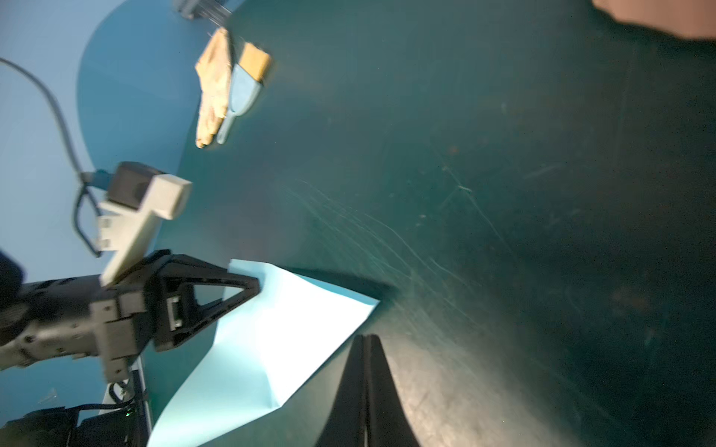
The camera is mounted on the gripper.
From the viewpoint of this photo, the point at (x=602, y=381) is 9.3 centimetres away.
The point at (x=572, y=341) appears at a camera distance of 10.0 centimetres.
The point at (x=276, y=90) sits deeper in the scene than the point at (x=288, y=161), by 5.7 centimetres.
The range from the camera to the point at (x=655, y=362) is 8.5 centimetres.
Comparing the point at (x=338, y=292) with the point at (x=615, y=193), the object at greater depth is the point at (x=338, y=292).
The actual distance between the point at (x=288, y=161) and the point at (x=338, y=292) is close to 15.3 centimetres.
